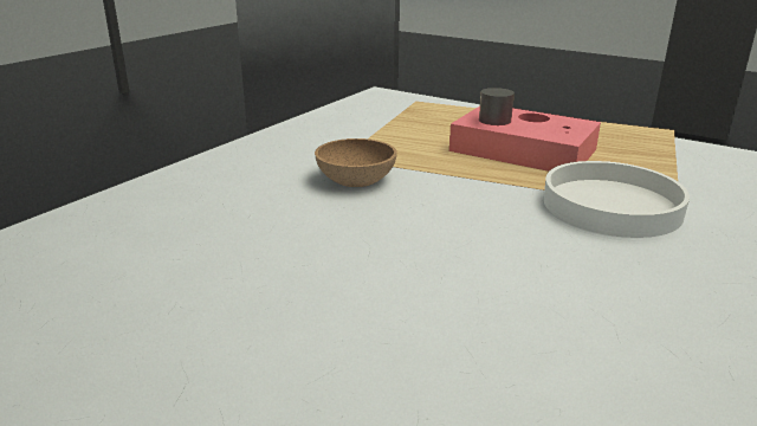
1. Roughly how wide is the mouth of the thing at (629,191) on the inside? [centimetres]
13.4
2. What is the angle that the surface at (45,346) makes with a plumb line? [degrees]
90
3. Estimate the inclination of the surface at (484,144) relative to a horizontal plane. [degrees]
90
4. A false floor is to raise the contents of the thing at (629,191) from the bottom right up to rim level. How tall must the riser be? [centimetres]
2.2
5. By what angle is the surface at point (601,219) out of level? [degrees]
89
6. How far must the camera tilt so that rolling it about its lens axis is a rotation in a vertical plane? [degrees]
26
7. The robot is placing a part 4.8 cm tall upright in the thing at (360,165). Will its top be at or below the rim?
no
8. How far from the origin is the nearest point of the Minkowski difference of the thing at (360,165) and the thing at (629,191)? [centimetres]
16.8
